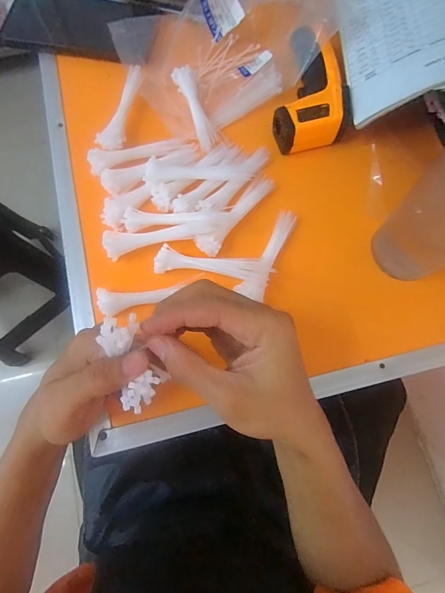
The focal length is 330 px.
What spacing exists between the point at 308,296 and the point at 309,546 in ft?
0.688

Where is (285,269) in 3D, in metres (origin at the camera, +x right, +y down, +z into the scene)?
(0.060, -0.025, 0.319)

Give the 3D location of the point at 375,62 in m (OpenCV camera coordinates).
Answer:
(0.149, -0.228, 0.326)

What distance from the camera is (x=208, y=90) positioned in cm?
36.6

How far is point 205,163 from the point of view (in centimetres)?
33.3

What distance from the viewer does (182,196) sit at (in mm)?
315

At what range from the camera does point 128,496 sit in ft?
1.501

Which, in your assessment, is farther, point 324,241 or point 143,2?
point 143,2

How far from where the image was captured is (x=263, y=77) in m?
0.371

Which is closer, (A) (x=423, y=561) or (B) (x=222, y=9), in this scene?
(B) (x=222, y=9)

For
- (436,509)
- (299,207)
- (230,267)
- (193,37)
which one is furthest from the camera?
(436,509)

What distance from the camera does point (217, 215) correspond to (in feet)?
1.021

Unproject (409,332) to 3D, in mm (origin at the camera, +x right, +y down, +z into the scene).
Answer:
(169, 32, 303)

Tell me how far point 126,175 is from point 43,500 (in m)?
0.294

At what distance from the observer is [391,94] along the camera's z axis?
0.305 metres

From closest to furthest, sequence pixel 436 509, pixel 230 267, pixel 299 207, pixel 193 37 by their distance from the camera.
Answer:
1. pixel 230 267
2. pixel 299 207
3. pixel 193 37
4. pixel 436 509

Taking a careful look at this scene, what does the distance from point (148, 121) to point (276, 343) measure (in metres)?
0.284

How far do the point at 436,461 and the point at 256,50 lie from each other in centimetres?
118.9

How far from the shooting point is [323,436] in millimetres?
232

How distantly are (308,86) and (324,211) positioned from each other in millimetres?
138

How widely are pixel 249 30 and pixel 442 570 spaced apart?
1528 millimetres

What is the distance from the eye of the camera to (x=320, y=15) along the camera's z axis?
1.110 ft

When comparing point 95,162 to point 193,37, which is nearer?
point 95,162
